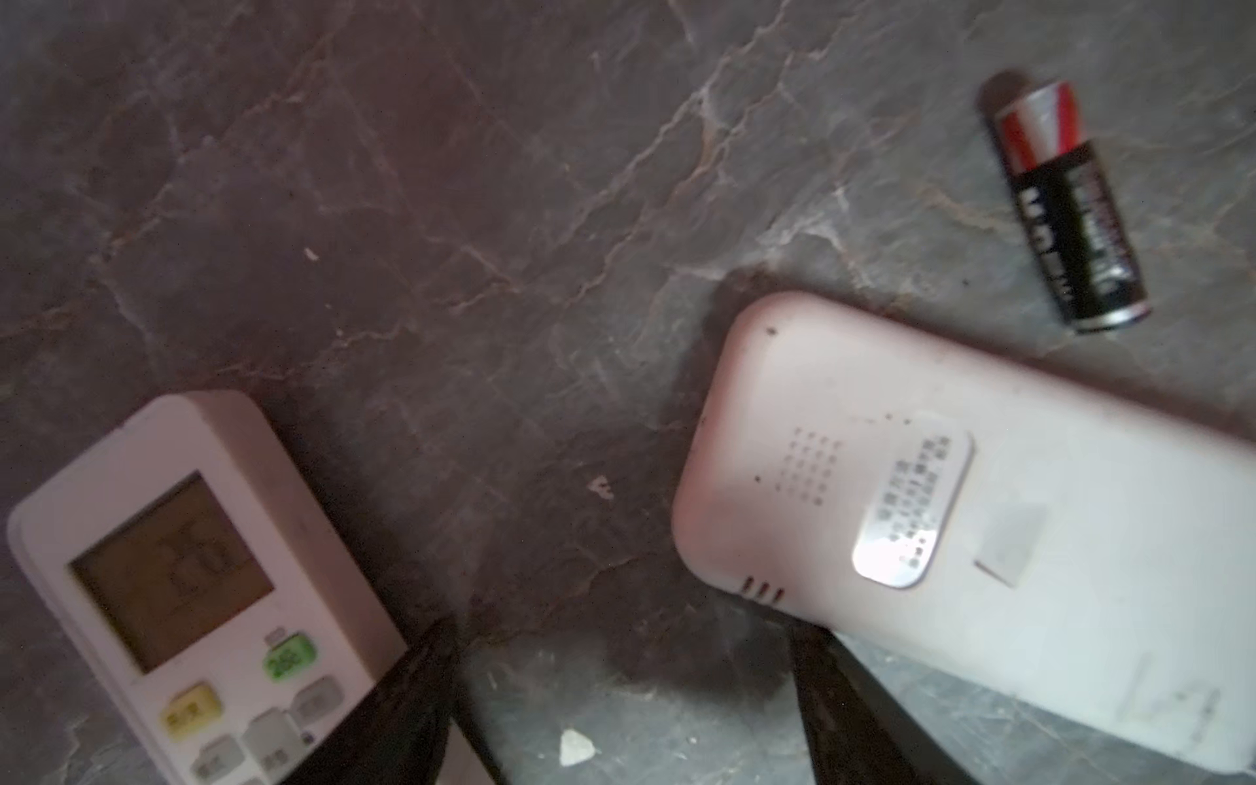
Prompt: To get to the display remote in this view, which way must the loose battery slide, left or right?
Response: Left

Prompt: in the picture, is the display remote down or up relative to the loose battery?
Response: Down

